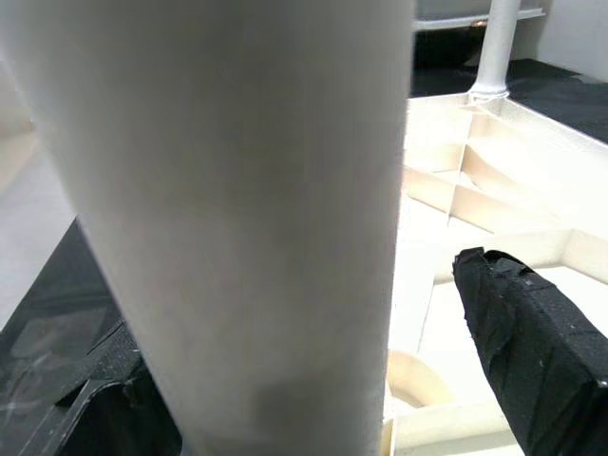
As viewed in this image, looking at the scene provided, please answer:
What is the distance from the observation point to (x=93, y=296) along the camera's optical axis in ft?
0.855

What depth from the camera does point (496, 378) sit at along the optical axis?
0.078 metres

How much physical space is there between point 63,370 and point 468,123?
394 mm

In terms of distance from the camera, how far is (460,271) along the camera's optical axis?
0.098 meters

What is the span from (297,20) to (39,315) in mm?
283

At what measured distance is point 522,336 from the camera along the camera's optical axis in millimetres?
72

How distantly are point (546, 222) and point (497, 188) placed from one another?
0.063 m

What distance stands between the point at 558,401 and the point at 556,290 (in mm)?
22

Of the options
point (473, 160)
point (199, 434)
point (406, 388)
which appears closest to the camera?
point (199, 434)

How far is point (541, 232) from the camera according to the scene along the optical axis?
23.2 cm

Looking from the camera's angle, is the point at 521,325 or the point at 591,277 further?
the point at 591,277

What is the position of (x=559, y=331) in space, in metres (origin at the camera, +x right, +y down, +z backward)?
(0.042, 0.018, -0.065)

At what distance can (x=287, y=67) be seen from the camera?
0.040 meters

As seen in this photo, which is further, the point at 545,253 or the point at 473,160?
the point at 473,160

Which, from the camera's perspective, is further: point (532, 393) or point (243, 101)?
point (532, 393)

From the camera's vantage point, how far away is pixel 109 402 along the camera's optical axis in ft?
0.199

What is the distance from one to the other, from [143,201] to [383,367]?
0.047 metres

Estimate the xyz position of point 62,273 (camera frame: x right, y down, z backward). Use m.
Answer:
(-0.179, 0.035, -0.285)

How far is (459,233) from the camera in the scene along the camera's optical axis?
10.65 inches

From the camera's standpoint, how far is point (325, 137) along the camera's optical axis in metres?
0.043

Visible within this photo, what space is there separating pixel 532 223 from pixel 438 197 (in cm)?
6.8

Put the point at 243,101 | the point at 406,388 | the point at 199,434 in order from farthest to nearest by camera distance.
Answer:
the point at 406,388, the point at 199,434, the point at 243,101

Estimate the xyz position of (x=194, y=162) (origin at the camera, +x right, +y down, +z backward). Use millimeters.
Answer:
(-12, -7, -42)
